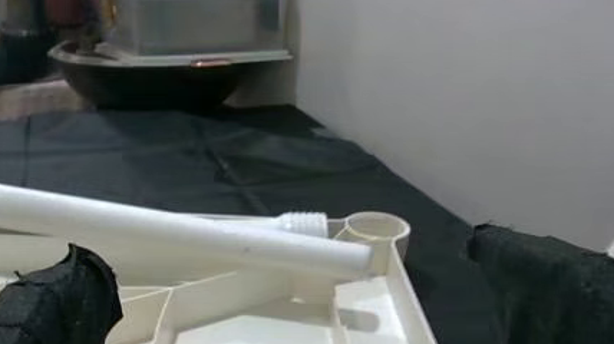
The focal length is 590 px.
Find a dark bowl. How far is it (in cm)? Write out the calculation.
Location: (114, 85)
Endpoints: (62, 72), (230, 93)
Apparent span = sqrt((230 - 62)^2 + (93 - 72)^2) = 169 px
Actual span: about 26.7 cm
Distance from the camera = focal length * actual span / apparent span = 590 * 26.7 / 169 = 93.2 cm
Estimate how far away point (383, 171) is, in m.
0.72
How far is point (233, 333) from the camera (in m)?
0.40
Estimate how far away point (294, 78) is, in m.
0.96
